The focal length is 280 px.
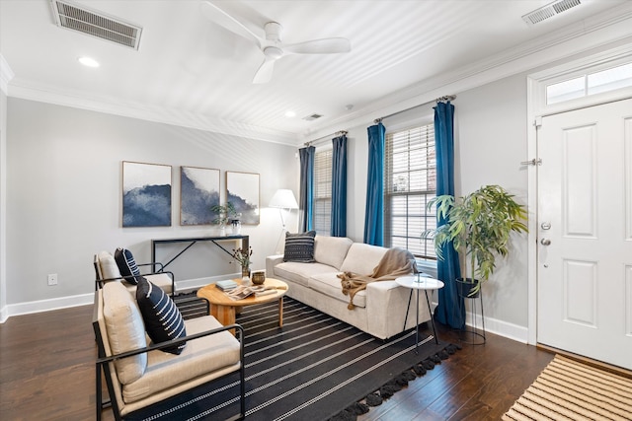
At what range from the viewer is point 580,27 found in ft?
7.80

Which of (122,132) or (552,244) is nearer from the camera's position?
(552,244)

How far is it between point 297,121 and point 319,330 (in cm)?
354

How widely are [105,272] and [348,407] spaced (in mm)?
2597

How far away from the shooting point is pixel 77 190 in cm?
385

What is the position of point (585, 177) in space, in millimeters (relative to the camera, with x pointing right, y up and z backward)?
(2334, 283, -2451)

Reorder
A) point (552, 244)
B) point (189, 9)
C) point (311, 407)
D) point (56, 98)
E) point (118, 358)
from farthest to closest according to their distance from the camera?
point (56, 98), point (552, 244), point (189, 9), point (311, 407), point (118, 358)

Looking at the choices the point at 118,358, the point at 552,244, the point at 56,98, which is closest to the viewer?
the point at 118,358

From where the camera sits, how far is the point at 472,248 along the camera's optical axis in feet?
9.18

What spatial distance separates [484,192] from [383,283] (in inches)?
52.4

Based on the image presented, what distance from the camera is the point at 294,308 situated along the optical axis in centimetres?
374

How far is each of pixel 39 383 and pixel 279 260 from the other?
9.37ft

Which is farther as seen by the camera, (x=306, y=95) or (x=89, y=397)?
(x=306, y=95)

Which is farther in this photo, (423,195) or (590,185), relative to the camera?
(423,195)

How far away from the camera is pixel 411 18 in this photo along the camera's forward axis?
7.60 ft

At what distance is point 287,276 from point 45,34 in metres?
3.61

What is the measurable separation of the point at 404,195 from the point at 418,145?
2.28 ft

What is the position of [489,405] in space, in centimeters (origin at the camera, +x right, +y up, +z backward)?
(114, -129, -187)

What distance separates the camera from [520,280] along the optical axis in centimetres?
277

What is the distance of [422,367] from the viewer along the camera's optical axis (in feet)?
7.55

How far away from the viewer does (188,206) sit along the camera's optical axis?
4.64 m

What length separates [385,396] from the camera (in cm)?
196

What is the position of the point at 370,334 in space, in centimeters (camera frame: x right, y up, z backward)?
(56, -126, -287)
